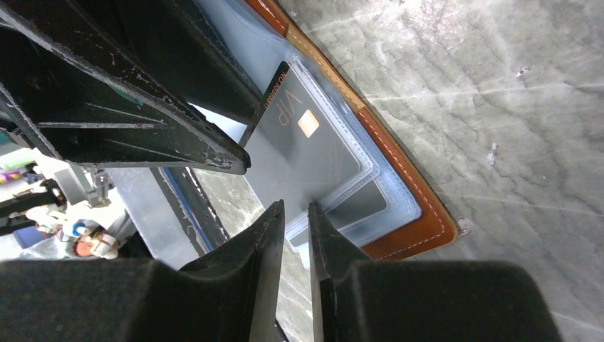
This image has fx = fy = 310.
left or right the brown cover located at (431, 231): right
fingertips to the plain grey card located at (305, 163) along approach axis: 0.5 inches
left/right shift for the plain grey card located at (305, 163): right 0.2 inches
